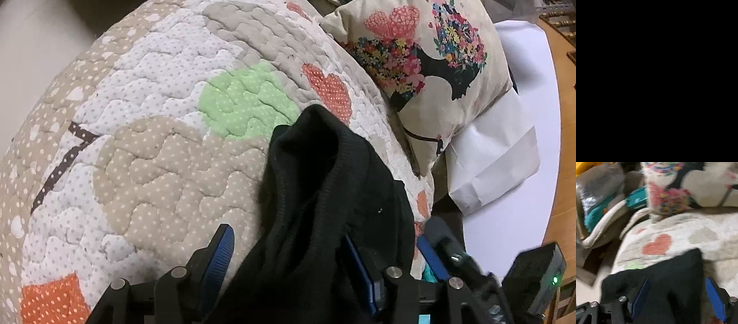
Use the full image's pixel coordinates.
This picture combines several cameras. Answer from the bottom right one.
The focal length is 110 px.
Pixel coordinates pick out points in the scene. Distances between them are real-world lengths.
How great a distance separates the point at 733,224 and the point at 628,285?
0.28 meters

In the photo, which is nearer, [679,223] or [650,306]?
[650,306]

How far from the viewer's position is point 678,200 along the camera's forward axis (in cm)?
29.5

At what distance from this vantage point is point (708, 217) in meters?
0.27

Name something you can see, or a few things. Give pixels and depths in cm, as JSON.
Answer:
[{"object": "black pants", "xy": [671, 286], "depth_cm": 15.6}]

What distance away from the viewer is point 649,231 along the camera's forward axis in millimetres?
360

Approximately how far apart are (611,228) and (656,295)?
1.492 feet

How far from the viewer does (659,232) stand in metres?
0.33

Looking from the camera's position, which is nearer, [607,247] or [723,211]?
[723,211]

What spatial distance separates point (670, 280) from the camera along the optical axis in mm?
163

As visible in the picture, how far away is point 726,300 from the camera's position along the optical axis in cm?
5.9

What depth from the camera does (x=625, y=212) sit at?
0.50 metres

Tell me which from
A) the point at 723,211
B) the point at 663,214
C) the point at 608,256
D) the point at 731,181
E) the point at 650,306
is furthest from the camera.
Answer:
the point at 608,256

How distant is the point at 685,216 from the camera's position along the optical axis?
313 mm

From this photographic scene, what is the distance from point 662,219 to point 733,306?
13.46 inches

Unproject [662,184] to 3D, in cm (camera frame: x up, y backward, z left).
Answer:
(18.2, -29.4, -0.9)

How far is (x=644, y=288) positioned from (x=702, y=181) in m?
0.28

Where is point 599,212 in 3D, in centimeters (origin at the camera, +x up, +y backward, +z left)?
(18.6, -56.2, 36.2)
